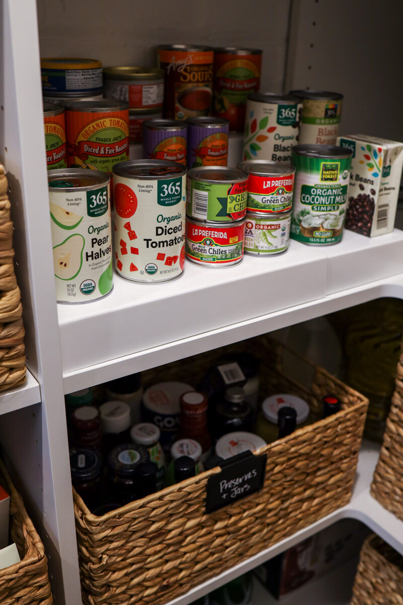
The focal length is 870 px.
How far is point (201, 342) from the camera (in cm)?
96.9
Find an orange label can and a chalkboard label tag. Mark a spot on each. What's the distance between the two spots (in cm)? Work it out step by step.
Orange label can: at (187, 79), depth ≈ 110.1 cm
Chalkboard label tag: at (236, 480), depth ≈ 103.1 cm
Difference across the image ≈ 49.8 cm
Depth difference = 110.1 − 103.1 = 7.0 cm
Straight-line distance = √(difference across the image² + depth difference²) = √(49.8² + 7.0²) = 50.3 cm
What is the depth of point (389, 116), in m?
1.45
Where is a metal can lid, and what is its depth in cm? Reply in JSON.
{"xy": [149, 169], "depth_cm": 94.3}
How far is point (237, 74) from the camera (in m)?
1.14
